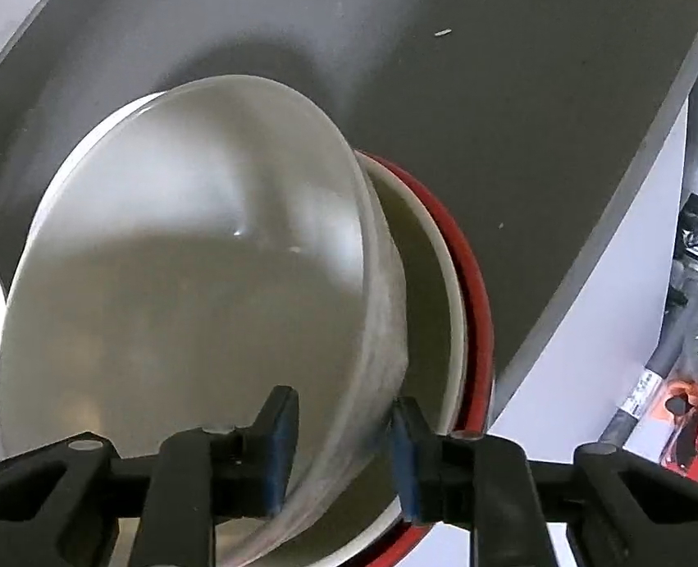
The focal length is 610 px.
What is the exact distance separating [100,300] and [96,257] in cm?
1.4

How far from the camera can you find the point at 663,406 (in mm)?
754

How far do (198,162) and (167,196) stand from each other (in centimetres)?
1.6

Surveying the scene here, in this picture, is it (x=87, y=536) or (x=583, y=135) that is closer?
(x=87, y=536)

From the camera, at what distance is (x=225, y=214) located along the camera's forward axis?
0.593 ft

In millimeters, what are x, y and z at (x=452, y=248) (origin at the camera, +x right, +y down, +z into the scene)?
(26, -9, 149)

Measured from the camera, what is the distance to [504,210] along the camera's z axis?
246 millimetres

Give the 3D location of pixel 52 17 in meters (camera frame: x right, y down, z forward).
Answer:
(-0.265, -0.234, 0.457)

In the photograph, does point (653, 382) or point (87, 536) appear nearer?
point (87, 536)

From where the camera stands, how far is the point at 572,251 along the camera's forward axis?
0.745 feet

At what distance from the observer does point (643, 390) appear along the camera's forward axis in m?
0.79

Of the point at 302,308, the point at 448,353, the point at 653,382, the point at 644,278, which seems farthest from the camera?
the point at 653,382

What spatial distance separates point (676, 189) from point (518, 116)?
0.595ft

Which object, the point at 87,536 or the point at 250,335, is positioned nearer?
the point at 87,536

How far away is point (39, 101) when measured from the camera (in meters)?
0.47

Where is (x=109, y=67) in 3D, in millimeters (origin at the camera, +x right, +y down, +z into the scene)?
(-190, -169, 432)

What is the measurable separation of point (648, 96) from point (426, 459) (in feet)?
0.69

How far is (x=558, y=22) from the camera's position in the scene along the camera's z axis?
0.27 meters

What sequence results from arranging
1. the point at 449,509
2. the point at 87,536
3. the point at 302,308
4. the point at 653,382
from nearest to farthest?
the point at 87,536 < the point at 449,509 < the point at 302,308 < the point at 653,382

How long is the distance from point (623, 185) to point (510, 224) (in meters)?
0.05

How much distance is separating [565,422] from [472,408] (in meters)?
0.34

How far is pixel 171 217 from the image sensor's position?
182mm

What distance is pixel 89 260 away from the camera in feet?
0.60
